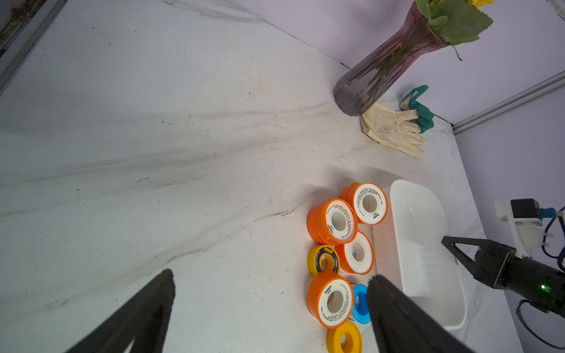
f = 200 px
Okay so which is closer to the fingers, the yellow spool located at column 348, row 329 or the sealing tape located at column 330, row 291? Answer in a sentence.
The closer one is the sealing tape.
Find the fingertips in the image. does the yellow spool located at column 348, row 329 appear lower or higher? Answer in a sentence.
The yellow spool located at column 348, row 329 is lower in the image.
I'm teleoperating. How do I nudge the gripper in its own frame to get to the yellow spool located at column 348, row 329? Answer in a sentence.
The TCP reaches the yellow spool located at column 348, row 329 after a tool-frame translation of 11.2 cm right, 26.0 cm down and 11.4 cm forward.
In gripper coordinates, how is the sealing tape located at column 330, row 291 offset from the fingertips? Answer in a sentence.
It's 7.9 cm right, 19.4 cm down and 12.9 cm forward.
